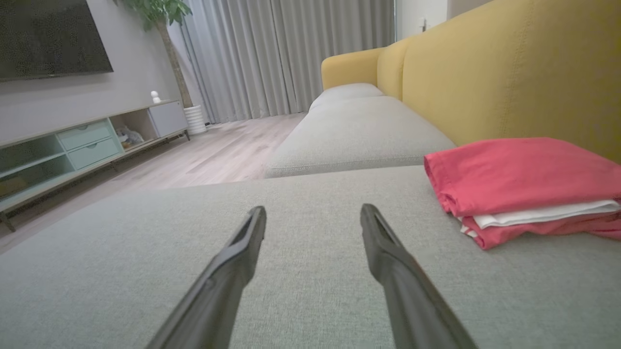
How far apart are the point at 261,159 and the point at 152,305 in real space, point to point? (Unit: inches) Tell me briefly.
Straight line: 65.5 in.
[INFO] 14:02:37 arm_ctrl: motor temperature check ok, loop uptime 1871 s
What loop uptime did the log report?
The log reported a loop uptime of 1871 s.
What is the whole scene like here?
This is a living room seen from low over a sofa with grey seats and a yellow back, where some folded red fabric is resting. On the left, a low cabinet stands beneath a wall-mounted screen, with a potted plant near it. Grey curtains hang at the far end above a light wood-look floor.
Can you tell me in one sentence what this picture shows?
A gripper's two dark fingers reach over a grey sofa seat in a living room, with a folded red and white cloth lying to the right.
what is distance of the TV cabinet at 72,145 to the camera
(Unit: inches) Answer in a sentence.
I'd estimate 66.4 in.
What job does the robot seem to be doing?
Possibly handling folded fabric on a sofa
distance camera the point at 310,59
(Unit: inches) Answer in a sentence.
Its depth is about 130.1 in.
